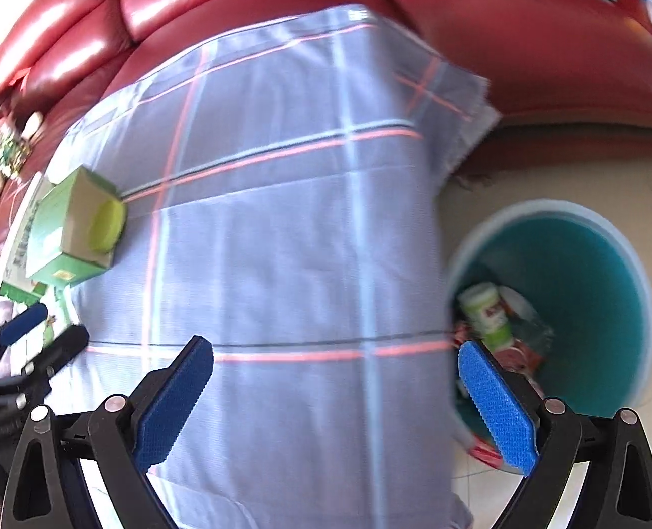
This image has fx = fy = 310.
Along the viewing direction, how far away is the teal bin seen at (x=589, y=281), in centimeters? 24.2 cm
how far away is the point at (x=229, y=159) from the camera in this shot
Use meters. 0.241 m
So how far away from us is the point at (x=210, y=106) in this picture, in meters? 0.273 m
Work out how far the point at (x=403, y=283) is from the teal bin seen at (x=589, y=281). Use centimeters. 24.6 cm
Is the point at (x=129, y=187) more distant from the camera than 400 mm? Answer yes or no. no
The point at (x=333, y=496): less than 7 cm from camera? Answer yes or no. no
